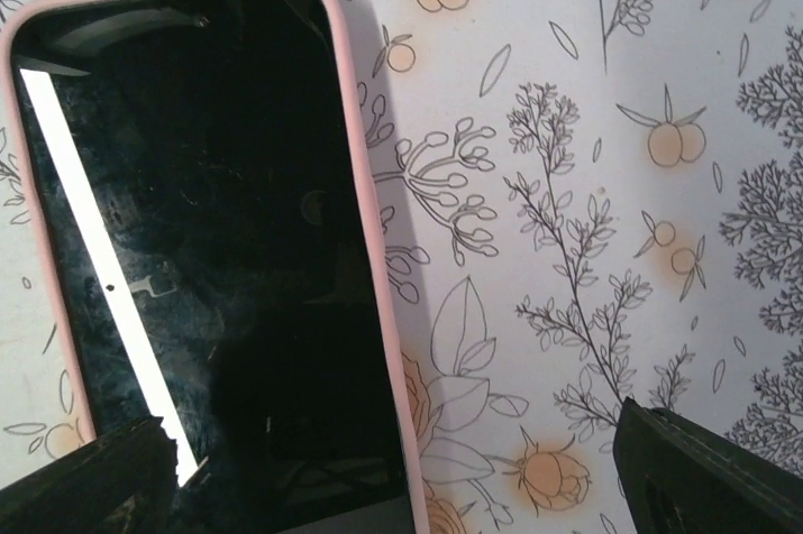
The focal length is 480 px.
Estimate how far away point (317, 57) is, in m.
0.113
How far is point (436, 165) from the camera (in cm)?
12.0
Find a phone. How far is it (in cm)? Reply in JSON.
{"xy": [185, 125], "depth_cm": 11.3}
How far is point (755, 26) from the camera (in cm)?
11.9
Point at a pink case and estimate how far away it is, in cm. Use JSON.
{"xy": [64, 334], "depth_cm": 11.9}
